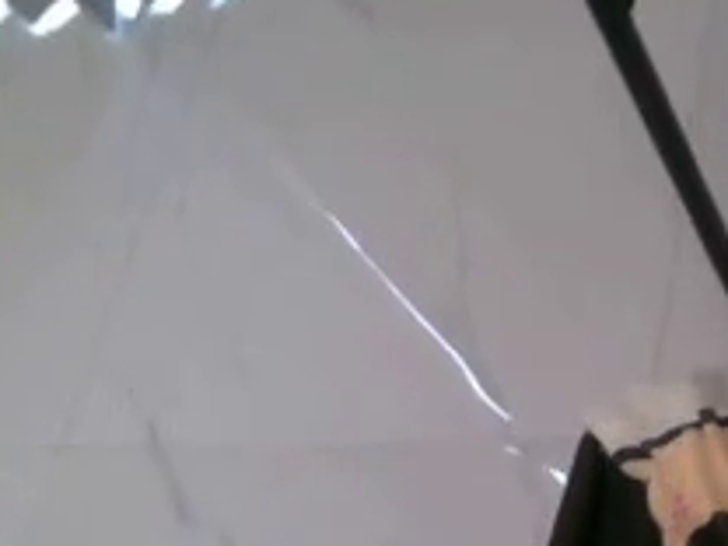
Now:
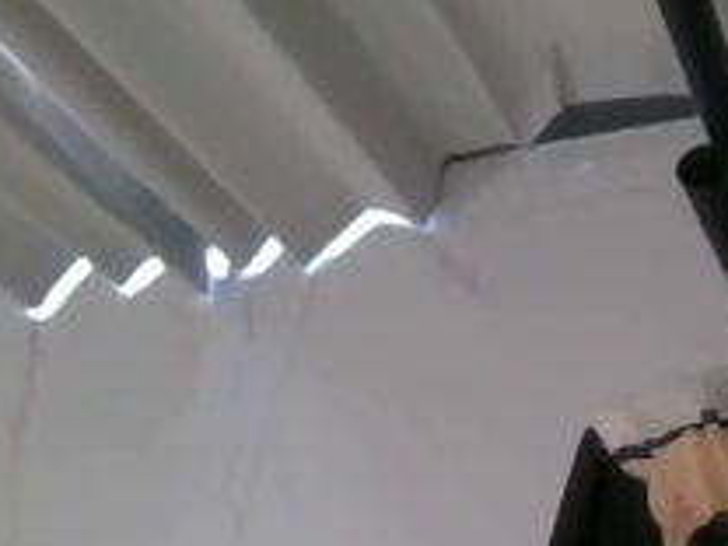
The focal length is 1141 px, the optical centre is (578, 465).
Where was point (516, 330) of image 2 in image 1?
[407, 56]
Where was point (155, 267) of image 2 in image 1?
[68, 6]
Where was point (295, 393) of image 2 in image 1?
[194, 122]
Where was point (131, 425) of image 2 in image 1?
[36, 158]
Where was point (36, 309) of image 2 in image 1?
out of view
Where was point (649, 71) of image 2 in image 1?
out of view
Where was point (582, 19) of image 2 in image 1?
out of view
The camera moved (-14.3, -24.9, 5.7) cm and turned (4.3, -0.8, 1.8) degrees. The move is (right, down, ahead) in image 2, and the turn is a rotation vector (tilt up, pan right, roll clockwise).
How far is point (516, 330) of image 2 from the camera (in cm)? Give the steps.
Match in image 1: (407, 56)
Lens distortion: small
Without the rotation = (407, 56) rotated by (-4.3, 0.8, -1.8) degrees = (416, 156)
Parallax in y = 156 - 330 = -174 px
Pixels from centre = 156 - 465 = -309 px
Depth = (focal length × move down - pixels from centre × move ahead) / parallax = (1141 × (-24.9) - (-309) × 5.7) / (-174) = (-28410.9 - (-1761.3)) / (-174) = -26649.6 / (-174) = 153.2 cm
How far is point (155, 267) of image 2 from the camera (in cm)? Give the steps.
Match in image 1: (68, 6)
Lens distortion: small
Without the rotation = (68, 6) rotated by (-4.3, 0.8, -1.8) degrees = (88, 120)
Parallax in y = 120 - 267 = -147 px
Pixels from centre = 120 - 465 = -345 px
Depth = (focal length × move down - pixels from centre × move ahead) / parallax = (1141 × (-24.9) - (-345) × 5.7) / (-147) = (-28410.9 - (-1966.5)) / (-147) = -26444.4 / (-147) = 179.9 cm
